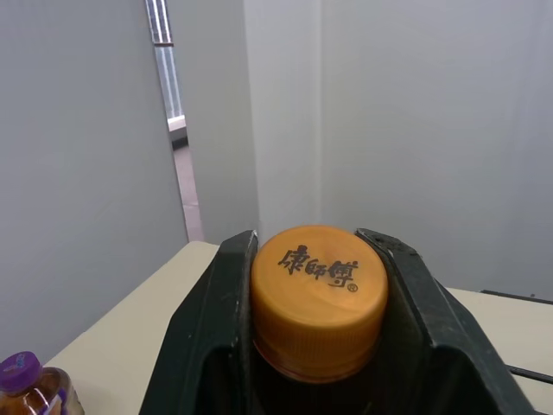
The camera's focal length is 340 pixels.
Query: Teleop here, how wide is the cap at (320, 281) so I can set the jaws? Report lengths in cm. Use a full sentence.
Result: A grasp on the cap at (320, 281) requires a jaw opening of about 2.6 centimetres.
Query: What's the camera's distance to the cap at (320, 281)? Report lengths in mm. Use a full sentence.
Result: Measured from the camera, the cap at (320, 281) is 69 millimetres away.
